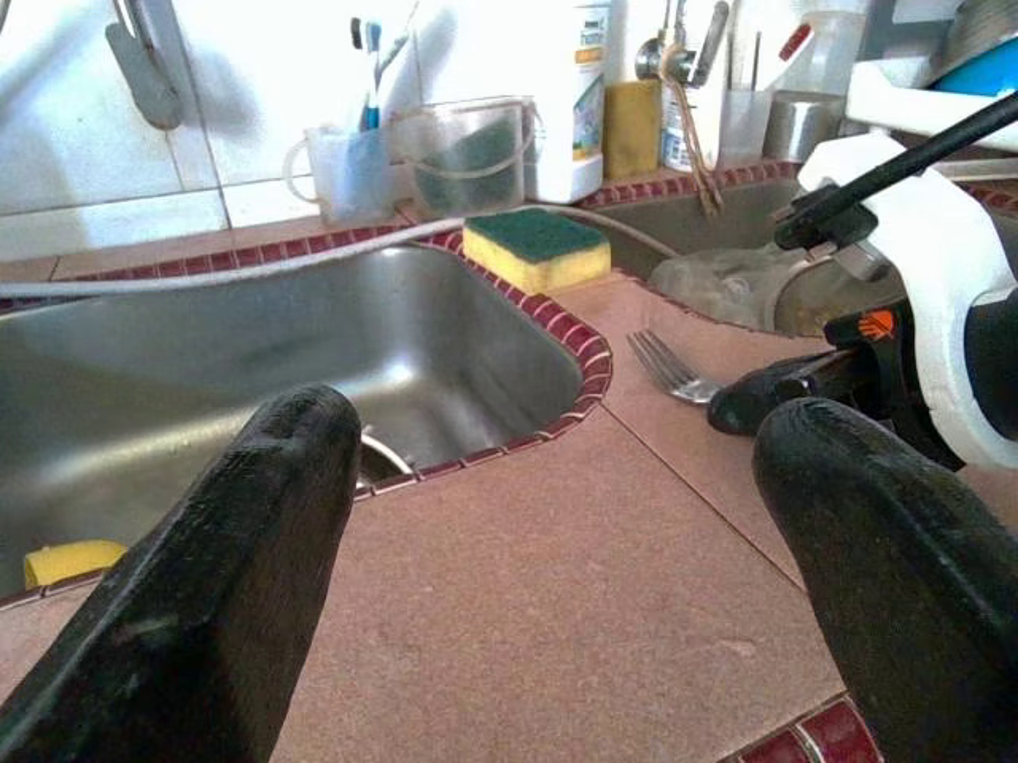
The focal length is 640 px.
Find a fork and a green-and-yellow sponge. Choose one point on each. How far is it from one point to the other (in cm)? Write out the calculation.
Fork: pixel (665, 369), depth ≈ 33.4 cm
Green-and-yellow sponge: pixel (538, 250), depth ≈ 42.9 cm
Offset in the image plane ≈ 10.2 cm
Depth offset = 42.9 − 33.4 = 9.5 cm
Total distance = √(offset in the image plane² + depth offset²) = √(10.2² + 9.5²) = 13.9 cm
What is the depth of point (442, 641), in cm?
20.0
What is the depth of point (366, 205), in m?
0.550
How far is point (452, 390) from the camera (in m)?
0.561
